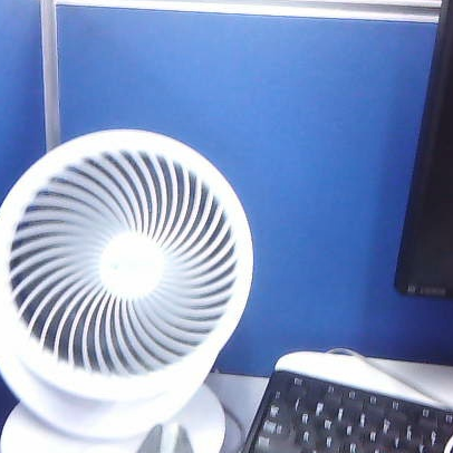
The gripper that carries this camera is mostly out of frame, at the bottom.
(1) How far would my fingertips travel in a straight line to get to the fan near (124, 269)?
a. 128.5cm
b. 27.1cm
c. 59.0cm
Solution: b
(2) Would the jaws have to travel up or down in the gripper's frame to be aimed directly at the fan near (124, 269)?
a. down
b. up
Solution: a
